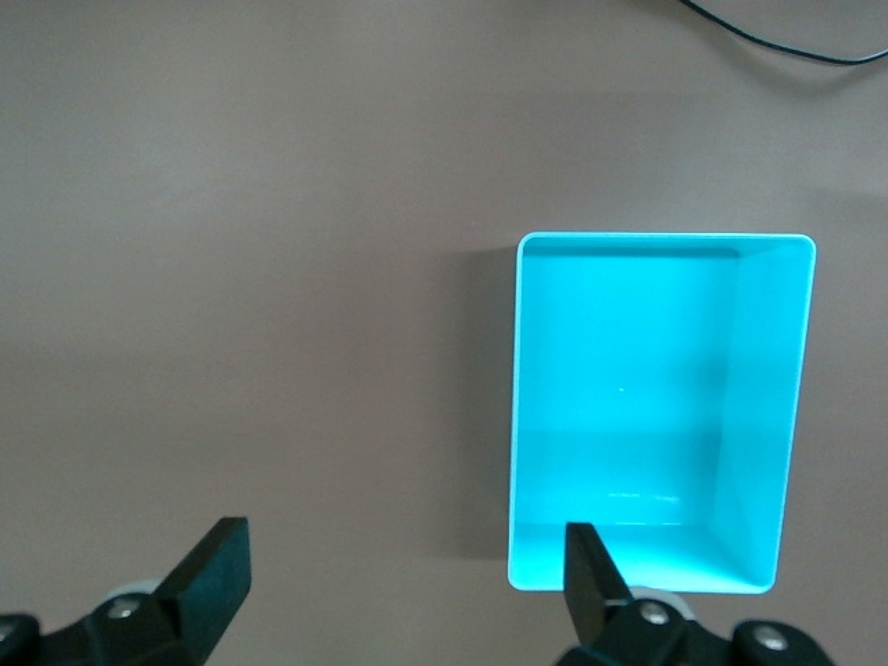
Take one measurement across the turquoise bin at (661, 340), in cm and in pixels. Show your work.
Actual span ≈ 25.5 cm
Opposite edges: (514, 408), (794, 416)
Apparent span = √((794 - 514)² + (416 - 408)²) = 280 px
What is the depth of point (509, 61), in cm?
50.3
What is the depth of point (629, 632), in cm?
9.9
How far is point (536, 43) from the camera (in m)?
0.500
